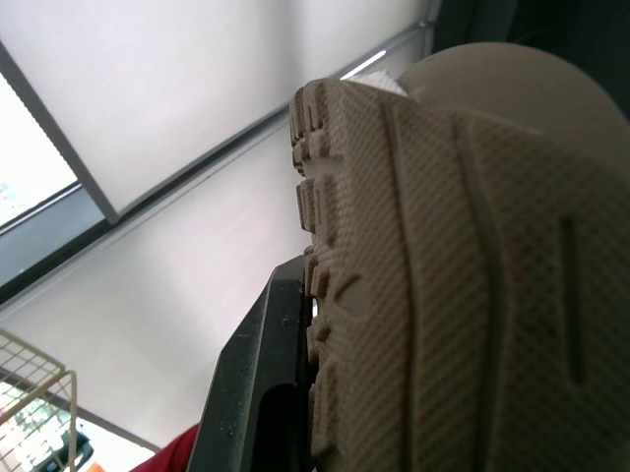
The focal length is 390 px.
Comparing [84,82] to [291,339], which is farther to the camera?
[84,82]

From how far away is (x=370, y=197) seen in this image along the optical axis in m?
0.067

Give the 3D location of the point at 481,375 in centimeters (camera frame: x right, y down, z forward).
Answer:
(2.4, 2.0, 5.6)

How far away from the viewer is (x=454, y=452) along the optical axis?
5.6 cm

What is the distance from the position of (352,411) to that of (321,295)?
20mm

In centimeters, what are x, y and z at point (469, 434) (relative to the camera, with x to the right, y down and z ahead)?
(2.2, 2.9, 5.6)

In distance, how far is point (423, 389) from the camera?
0.058m

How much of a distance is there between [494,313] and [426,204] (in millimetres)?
19

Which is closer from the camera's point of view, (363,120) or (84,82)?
(363,120)

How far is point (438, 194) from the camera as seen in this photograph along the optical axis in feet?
0.200

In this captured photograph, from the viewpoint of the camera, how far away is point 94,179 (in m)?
0.936

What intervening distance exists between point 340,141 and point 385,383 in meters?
0.043

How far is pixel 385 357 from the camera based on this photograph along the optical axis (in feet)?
0.202

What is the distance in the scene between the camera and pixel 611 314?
0.056 meters

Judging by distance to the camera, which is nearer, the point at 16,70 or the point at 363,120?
the point at 363,120

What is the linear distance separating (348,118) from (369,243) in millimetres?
23

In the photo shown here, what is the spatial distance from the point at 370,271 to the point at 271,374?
2.4 centimetres

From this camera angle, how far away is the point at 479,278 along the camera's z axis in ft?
0.189

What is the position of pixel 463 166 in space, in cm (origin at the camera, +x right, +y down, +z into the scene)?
(2.3, -1.1, 6.0)

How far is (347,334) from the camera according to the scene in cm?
6.7

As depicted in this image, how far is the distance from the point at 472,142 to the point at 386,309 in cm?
3.0
